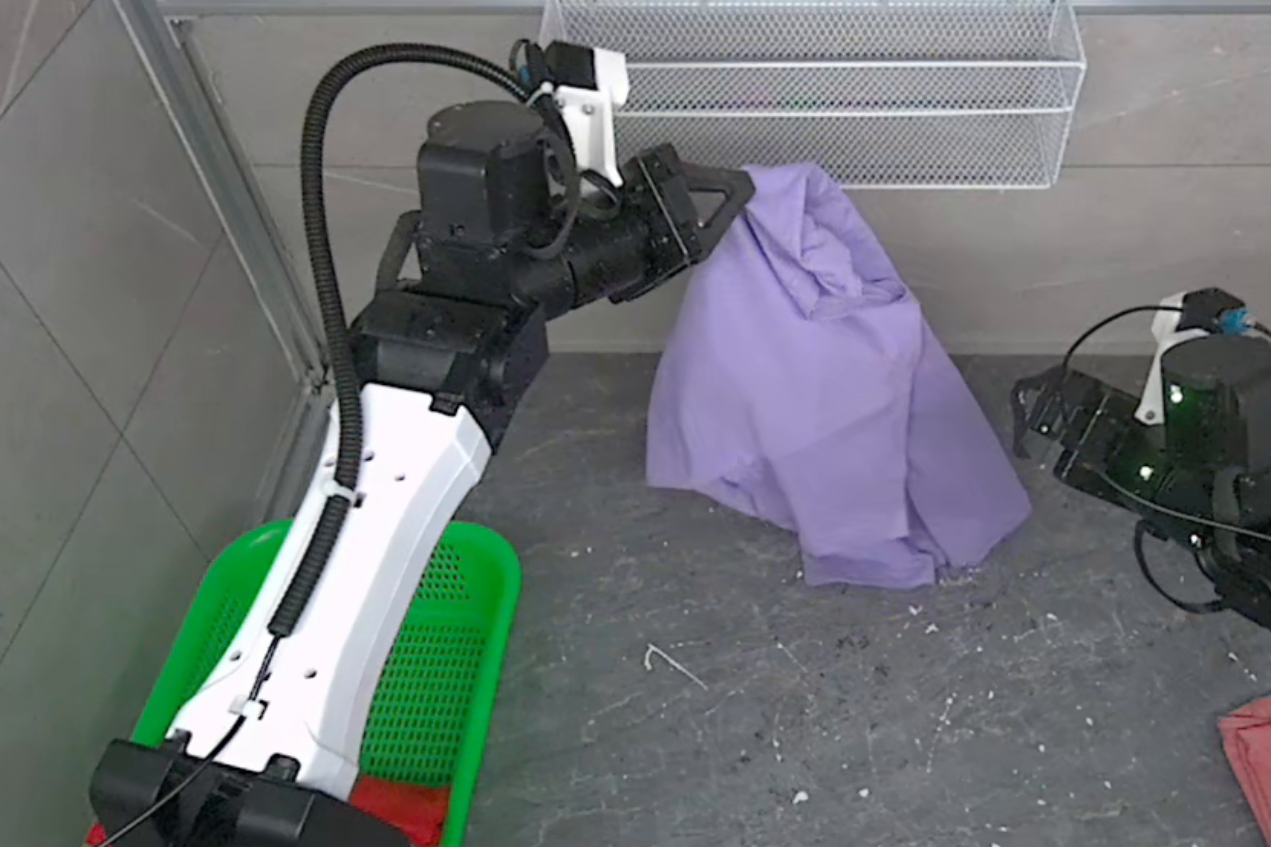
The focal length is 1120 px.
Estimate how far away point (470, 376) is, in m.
0.522
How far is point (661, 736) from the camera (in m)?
0.948
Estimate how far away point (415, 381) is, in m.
0.523
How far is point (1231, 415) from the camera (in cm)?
56.8
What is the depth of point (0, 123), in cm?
78.4
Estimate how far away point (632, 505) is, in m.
1.100
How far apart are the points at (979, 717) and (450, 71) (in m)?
0.658
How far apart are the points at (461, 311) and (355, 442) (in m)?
0.084
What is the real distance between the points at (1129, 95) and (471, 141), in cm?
70.1
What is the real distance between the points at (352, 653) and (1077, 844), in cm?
62.8
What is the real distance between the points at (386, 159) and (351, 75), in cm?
55.0
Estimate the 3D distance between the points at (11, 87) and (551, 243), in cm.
49.7
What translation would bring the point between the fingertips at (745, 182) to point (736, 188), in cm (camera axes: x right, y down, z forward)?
-0.5, 0.6, -1.0
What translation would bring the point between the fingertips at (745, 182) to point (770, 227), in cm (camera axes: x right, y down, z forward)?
1.6, 3.0, -0.7
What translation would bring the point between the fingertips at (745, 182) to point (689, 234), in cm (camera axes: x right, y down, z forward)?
-2.8, 5.0, -8.9
